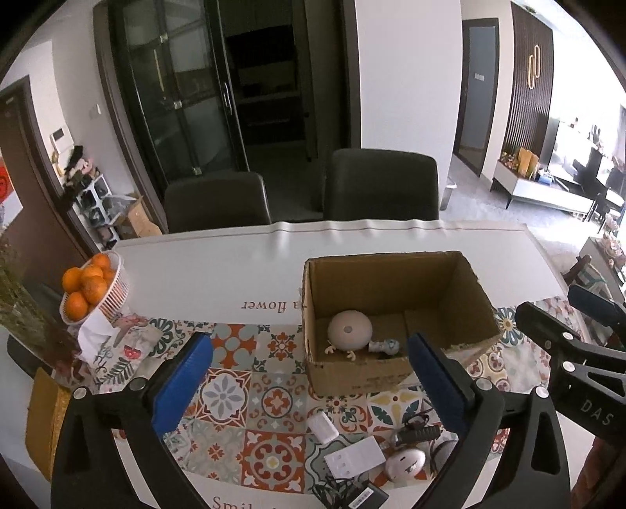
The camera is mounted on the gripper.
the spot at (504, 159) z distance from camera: 68 inches
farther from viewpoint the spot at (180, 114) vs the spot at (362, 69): the spot at (180, 114)
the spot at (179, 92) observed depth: 41 inches
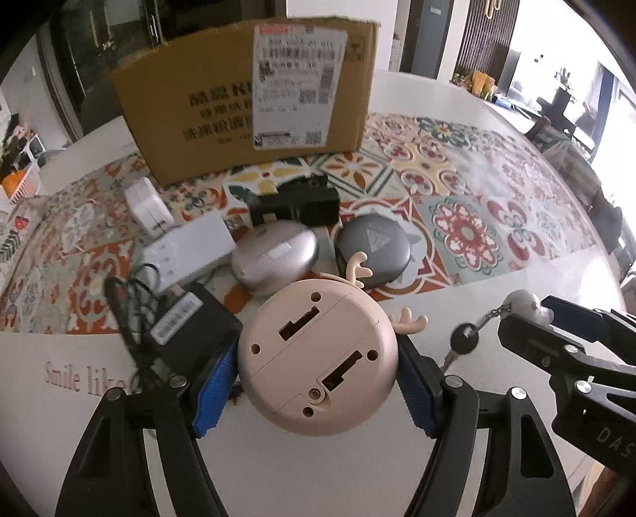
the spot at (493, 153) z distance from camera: 11 inches
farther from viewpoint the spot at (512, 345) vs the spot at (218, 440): the spot at (218, 440)
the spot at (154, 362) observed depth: 5 inches
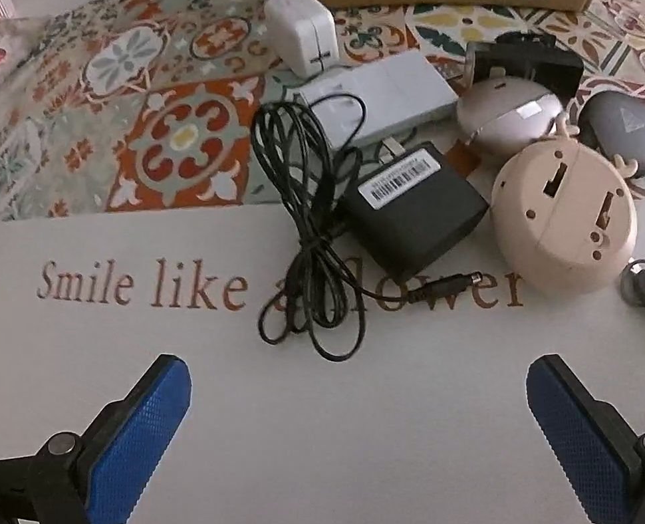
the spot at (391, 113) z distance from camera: 8 inches
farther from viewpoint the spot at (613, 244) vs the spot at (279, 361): the spot at (279, 361)
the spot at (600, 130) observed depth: 7 inches
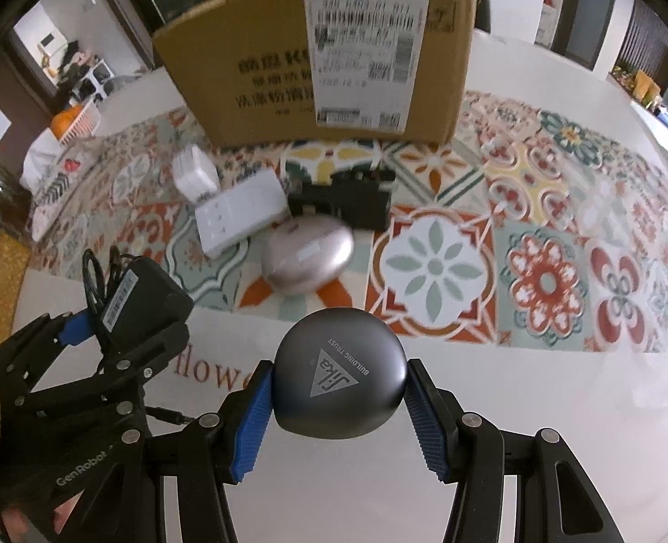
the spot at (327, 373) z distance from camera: 4 inches
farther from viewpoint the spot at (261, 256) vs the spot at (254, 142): the spot at (254, 142)
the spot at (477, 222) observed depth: 8 inches
